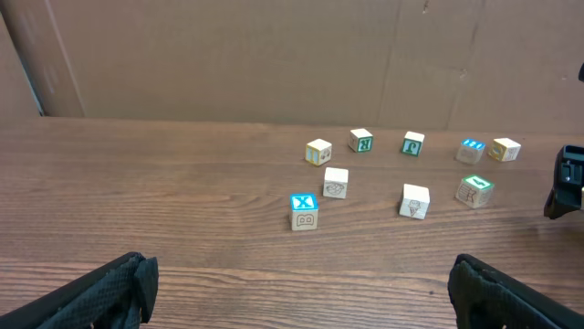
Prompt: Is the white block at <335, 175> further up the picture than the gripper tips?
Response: Yes.

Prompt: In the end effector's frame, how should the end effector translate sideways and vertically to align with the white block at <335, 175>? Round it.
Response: The in-plane displacement from the gripper axis to the white block at <335, 175> amounts to 6 cm to the right and 11 cm down.

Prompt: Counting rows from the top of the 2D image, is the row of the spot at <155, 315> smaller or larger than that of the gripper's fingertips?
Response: The row number is larger for the spot at <155, 315>.

